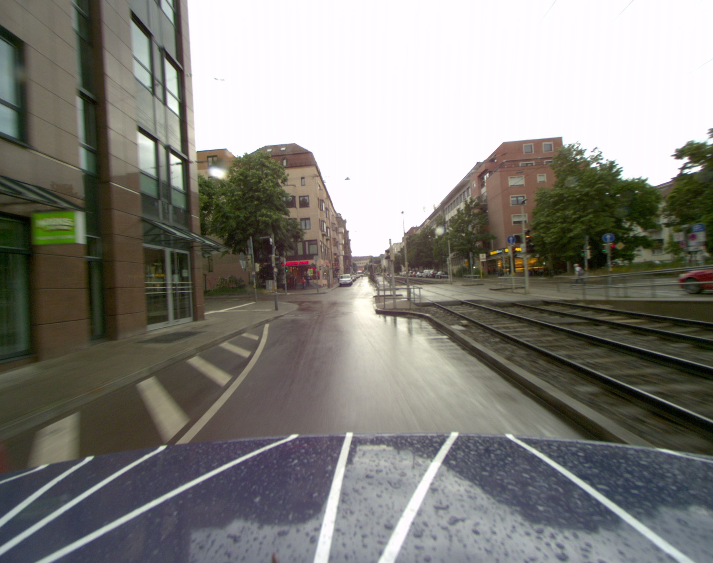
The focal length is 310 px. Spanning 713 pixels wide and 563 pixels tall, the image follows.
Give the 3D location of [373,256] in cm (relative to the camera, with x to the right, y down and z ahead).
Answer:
(308, -461, 5681)

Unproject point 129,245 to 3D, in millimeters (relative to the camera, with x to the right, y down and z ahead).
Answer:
(-5951, -936, 8003)

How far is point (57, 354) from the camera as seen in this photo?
5.94 m

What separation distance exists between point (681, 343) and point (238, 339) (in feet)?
36.1

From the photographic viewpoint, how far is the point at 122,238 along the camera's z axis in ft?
25.4

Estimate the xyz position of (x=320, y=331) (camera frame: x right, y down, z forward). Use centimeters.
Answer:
(-115, 158, 988)

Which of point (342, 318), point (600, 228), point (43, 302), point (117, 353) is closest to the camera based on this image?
point (43, 302)

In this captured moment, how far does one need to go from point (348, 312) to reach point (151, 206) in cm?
896

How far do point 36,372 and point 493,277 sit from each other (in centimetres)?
5239

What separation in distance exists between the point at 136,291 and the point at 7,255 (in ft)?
9.19

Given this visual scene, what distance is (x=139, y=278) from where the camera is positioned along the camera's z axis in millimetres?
8271

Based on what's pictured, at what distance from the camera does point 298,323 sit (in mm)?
11854

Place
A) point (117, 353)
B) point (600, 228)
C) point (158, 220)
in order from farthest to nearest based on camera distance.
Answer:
point (600, 228), point (158, 220), point (117, 353)

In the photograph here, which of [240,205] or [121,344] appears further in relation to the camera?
[240,205]

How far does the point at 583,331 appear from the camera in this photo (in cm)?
870

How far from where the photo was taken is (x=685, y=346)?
7.17m

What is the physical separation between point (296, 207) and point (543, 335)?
132 ft

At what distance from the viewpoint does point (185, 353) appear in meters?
6.86

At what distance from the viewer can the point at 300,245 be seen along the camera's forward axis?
44.6 m

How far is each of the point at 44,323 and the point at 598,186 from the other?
4012cm

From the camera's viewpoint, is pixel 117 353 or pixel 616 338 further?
pixel 616 338

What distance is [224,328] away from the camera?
33.8 feet
